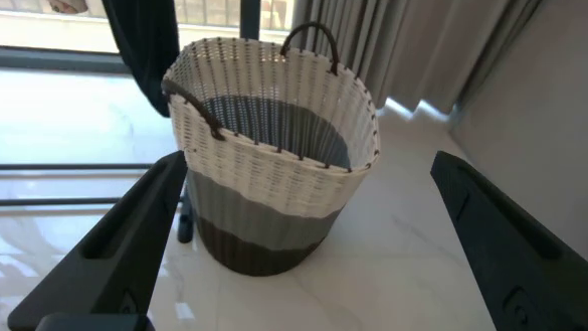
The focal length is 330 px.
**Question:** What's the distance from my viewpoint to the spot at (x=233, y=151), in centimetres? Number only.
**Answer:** 53.9

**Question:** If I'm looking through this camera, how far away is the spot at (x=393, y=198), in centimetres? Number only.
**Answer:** 111.8

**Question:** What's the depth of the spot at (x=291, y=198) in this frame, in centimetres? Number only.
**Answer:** 56.9

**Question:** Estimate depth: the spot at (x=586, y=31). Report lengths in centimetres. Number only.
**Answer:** 100.2

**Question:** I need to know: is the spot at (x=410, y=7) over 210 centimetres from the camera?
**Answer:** no

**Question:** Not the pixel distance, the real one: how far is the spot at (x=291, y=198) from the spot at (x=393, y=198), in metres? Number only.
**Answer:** 0.648

